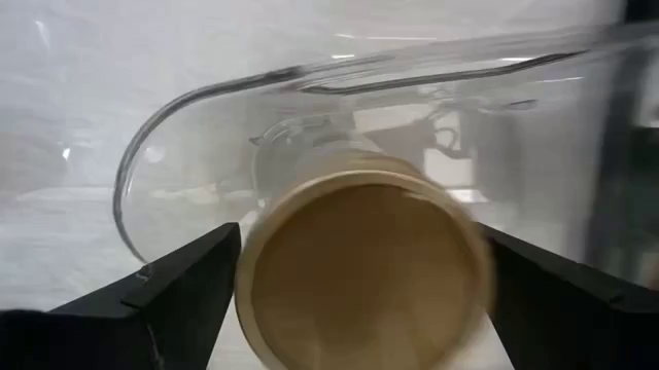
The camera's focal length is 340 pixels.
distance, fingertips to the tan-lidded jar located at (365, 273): 1.6 cm
